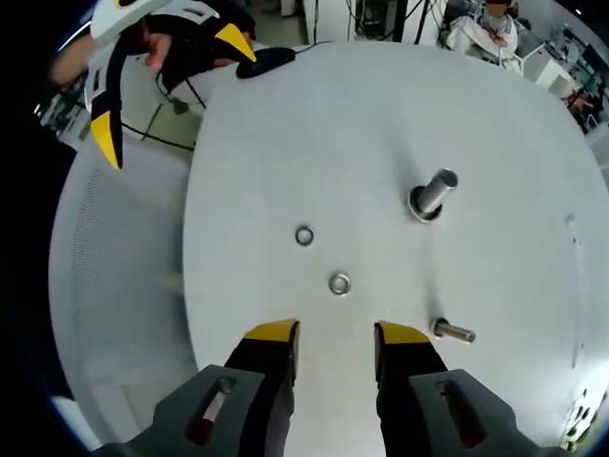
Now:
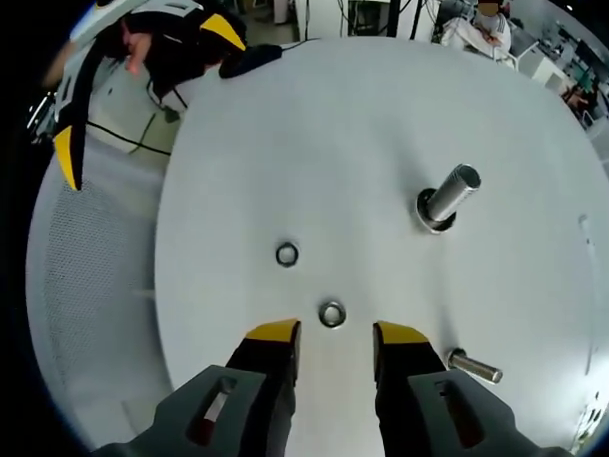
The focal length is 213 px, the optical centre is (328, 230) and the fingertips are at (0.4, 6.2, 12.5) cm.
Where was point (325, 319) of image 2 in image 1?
[334, 288]
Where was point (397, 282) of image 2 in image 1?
[392, 261]
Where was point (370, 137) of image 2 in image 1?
[373, 139]
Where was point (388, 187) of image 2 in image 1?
[387, 183]
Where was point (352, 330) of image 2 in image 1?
[355, 298]
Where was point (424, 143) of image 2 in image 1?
[419, 145]
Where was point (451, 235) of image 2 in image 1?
[439, 224]
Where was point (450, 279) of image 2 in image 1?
[436, 261]
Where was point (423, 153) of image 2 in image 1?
[417, 153]
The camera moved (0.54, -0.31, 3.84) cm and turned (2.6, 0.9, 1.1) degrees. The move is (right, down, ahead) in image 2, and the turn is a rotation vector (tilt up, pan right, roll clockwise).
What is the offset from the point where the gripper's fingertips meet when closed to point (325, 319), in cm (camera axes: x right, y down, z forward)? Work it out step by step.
Same point in image 1: (334, 288)
Lens distortion: too large to triangulate
Estimated depth ≈ 13.9 cm
Right of the camera ≈ -0.2 cm
Down from the camera ≈ 6.2 cm
Offset = (right, down, depth) - fingertips = (-0.2, 6.2, 13.9) - (0.4, 6.2, 12.5) = (-0.6, 0.0, 1.4) cm
Between the fingers? maybe
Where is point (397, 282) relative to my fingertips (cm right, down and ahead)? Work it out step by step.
Same point in image 1: (392, 261)
Lens distortion: too large to triangulate
Estimated depth ≈ 14.5 cm
Right of the camera ≈ 5.0 cm
Down from the camera ≈ 3.7 cm
Offset = (right, down, depth) - fingertips = (5.0, 3.7, 14.5) - (0.4, 6.2, 12.5) = (4.6, -2.5, 2.0) cm
Between the fingers? no
